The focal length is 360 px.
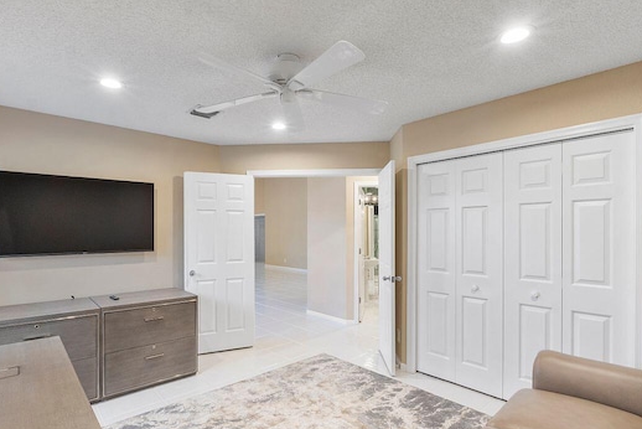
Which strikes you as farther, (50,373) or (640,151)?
(640,151)

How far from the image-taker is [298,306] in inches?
247

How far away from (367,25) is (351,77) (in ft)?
2.06

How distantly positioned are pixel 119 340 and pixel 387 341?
2.43 metres

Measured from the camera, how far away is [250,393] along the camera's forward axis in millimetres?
2926

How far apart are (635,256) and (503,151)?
3.65 ft

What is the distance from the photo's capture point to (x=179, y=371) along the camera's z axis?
10.5ft

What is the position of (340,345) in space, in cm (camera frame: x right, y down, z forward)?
(22, 158, 427)

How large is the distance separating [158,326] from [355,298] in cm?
292

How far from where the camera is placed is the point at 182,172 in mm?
4034

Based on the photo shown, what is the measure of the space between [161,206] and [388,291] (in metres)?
2.56

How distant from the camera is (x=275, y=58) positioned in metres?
2.16

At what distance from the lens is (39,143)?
3.06m

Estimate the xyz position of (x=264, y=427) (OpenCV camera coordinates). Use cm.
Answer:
(-40, 149, 242)

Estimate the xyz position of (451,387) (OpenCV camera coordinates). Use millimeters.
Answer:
(1142, 1525, 3158)

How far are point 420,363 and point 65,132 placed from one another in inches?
156

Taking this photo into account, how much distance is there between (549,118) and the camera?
2728 millimetres

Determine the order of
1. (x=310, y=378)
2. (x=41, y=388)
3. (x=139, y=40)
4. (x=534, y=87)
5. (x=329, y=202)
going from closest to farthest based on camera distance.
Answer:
(x=41, y=388) < (x=139, y=40) < (x=534, y=87) < (x=310, y=378) < (x=329, y=202)

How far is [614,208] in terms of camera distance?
8.13 ft

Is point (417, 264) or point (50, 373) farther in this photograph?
point (417, 264)

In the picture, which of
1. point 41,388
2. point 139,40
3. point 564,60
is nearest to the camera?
point 41,388

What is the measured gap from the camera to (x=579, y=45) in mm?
2140

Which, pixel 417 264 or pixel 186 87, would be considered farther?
pixel 417 264
